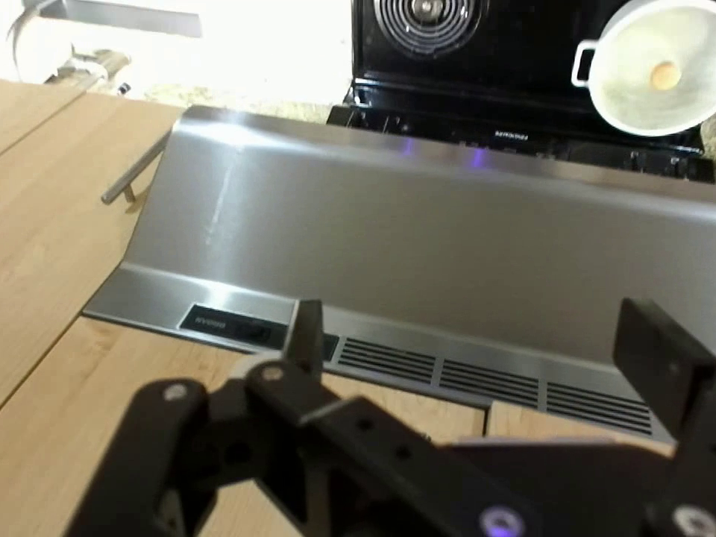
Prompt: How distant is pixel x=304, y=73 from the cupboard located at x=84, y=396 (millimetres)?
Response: About 1036 mm

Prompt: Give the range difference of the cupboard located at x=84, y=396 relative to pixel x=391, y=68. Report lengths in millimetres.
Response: About -754 mm

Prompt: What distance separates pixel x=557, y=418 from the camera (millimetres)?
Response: About 444 mm

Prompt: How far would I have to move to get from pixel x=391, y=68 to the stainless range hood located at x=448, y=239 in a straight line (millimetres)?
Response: About 862 mm

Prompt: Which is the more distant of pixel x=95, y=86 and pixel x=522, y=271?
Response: Pixel x=95, y=86

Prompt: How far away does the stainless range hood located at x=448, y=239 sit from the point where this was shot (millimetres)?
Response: About 470 mm

